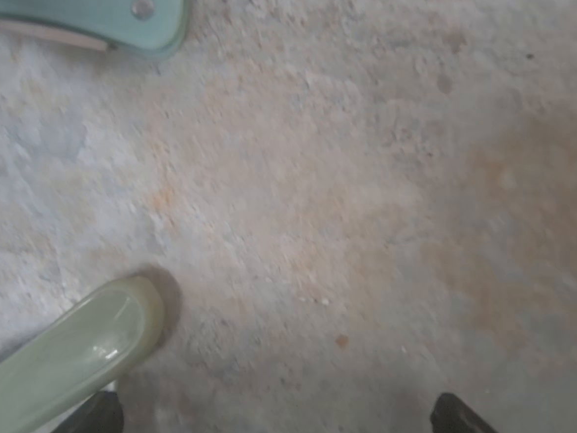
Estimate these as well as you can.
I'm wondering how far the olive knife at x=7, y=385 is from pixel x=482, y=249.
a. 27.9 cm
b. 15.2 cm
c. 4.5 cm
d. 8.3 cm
b
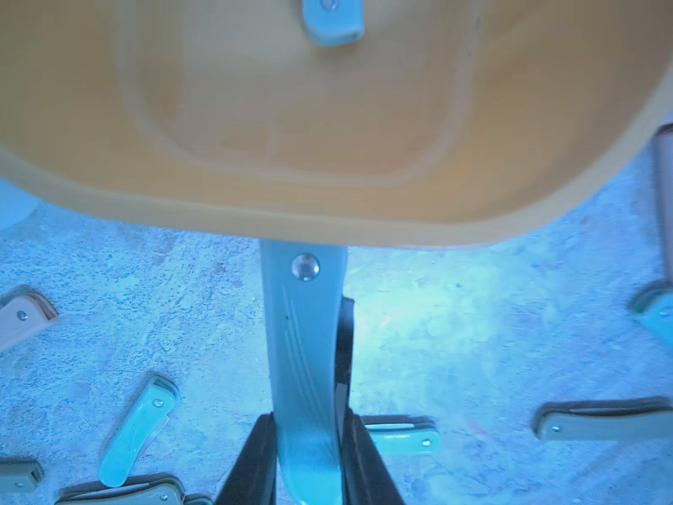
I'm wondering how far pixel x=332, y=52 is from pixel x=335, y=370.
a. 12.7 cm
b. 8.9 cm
a
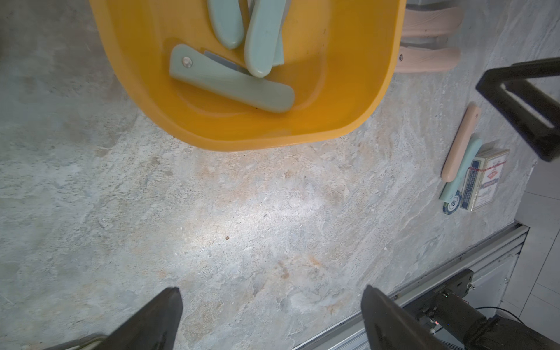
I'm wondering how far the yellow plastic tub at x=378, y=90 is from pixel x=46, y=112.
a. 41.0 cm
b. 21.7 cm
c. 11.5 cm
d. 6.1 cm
b
